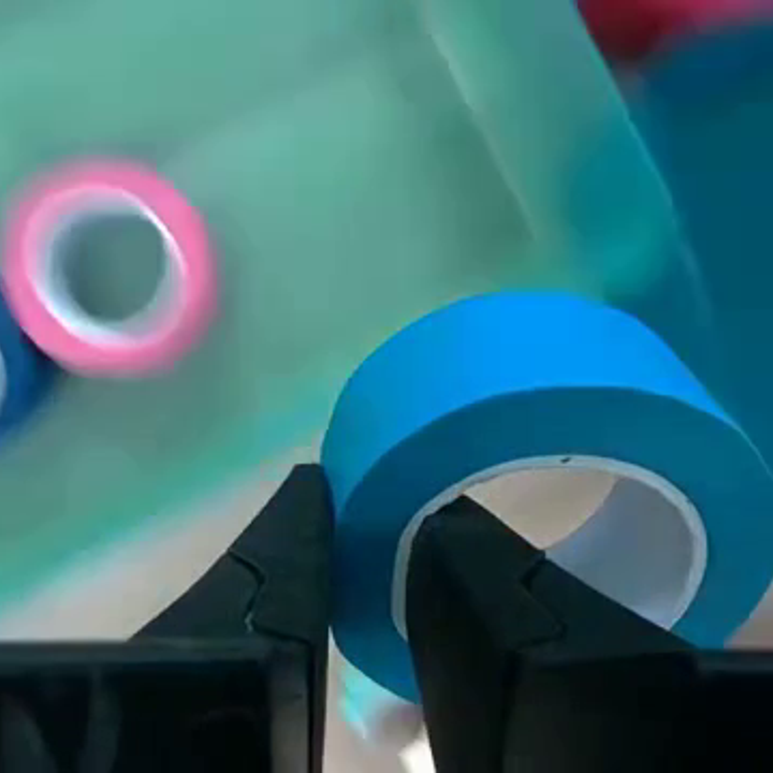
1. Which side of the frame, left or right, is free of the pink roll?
Right
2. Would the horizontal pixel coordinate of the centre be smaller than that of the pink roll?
No
